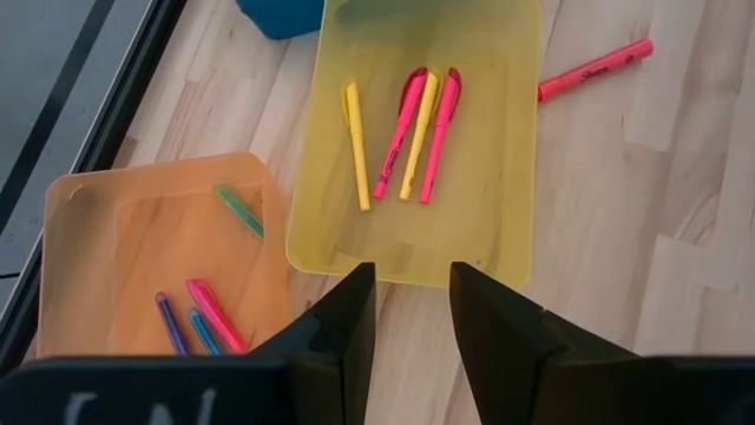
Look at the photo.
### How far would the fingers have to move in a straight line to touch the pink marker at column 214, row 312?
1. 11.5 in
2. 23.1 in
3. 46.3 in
1

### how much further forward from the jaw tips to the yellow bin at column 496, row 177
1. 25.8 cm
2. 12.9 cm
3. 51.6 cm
1

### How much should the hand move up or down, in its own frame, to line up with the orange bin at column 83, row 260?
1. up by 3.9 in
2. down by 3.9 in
2

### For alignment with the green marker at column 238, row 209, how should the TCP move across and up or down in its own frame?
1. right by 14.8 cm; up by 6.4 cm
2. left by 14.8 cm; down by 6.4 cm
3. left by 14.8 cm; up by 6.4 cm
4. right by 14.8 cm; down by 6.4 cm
2

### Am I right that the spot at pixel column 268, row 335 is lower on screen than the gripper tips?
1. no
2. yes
2

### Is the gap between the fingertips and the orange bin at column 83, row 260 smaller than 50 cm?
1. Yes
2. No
1

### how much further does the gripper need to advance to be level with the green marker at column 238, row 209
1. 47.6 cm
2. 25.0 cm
2

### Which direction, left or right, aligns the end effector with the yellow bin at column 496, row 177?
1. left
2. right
2

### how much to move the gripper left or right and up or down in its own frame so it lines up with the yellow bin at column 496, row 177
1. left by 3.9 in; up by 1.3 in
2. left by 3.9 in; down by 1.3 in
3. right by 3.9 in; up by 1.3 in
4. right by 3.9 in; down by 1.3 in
4

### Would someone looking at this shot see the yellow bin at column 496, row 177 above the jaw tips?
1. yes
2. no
1

